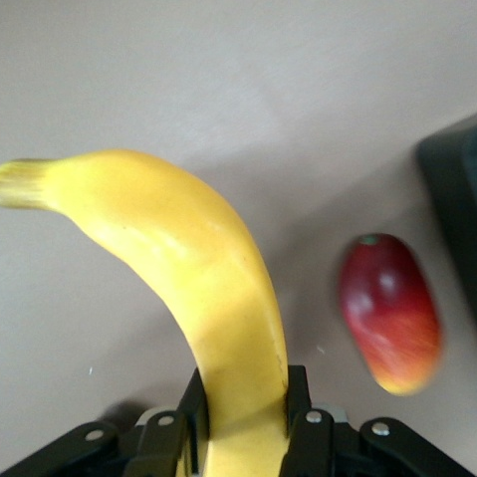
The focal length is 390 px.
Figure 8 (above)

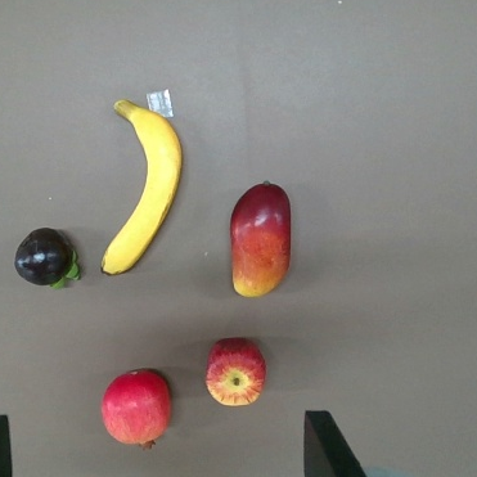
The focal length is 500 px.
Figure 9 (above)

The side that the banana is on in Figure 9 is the left.
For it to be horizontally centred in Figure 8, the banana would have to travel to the right.
